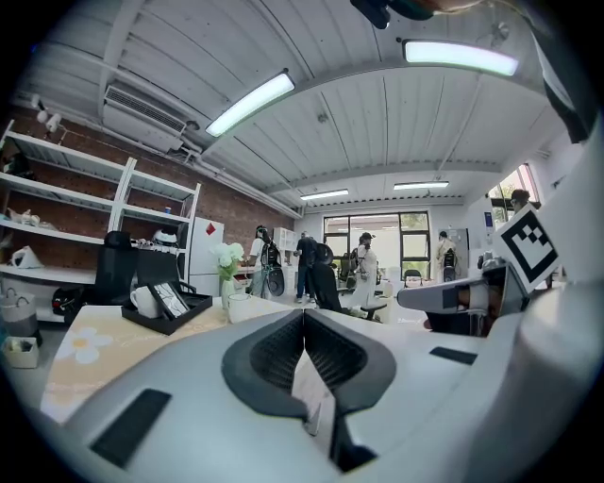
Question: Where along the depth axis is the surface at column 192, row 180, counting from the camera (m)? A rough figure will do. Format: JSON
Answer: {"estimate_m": 2.07}

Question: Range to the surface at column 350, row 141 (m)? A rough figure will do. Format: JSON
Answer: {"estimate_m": 1.90}

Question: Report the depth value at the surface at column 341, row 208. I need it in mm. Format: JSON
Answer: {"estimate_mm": 4391}

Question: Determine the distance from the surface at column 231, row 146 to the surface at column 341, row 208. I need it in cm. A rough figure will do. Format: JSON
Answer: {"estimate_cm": 346}

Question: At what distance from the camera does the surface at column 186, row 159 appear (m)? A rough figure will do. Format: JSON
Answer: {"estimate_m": 1.75}

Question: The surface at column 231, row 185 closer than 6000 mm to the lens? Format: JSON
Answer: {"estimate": true}

